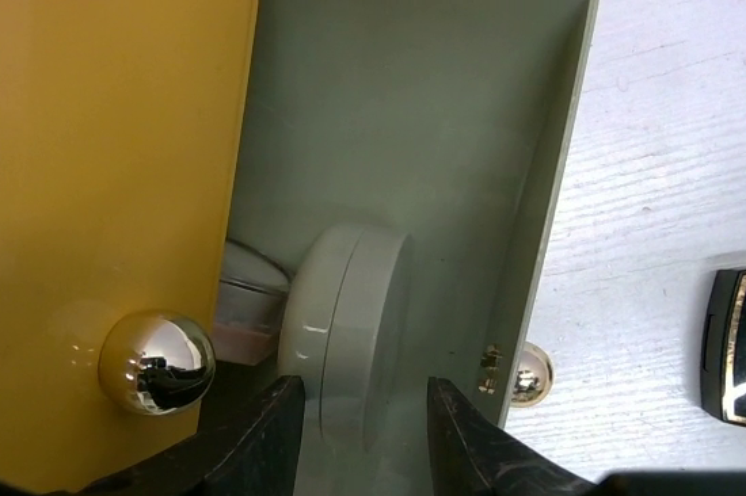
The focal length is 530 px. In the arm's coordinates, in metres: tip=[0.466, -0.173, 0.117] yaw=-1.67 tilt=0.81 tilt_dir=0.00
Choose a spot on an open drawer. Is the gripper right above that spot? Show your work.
Open drawer: pixel (406, 148)
Spot straight below the gripper: (365, 385)
Offset right in the picture ≈ 0.007 m
Offset up in the picture ≈ 0.083 m
Picture right, in the arm's axes = (cos(yaw), sin(yaw)) = (cos(-1.67), sin(-1.67)) = (-0.099, -0.995)
Picture up, in the arm's axes = (-sin(yaw), cos(yaw)) = (0.995, -0.099)
Move = offset right × picture right + offset up × picture up = 0.007 × (-0.099, -0.995) + 0.083 × (0.995, -0.099) = (0.082, -0.015) m
New position = tip + move = (0.466, -0.173) + (0.082, -0.015) = (0.548, -0.188) m
Distance to move = √(0.082² + (-0.015)²) = 0.083 m
Lined up (within 0.02 m)? 0.083 ≥ 0.02, so no
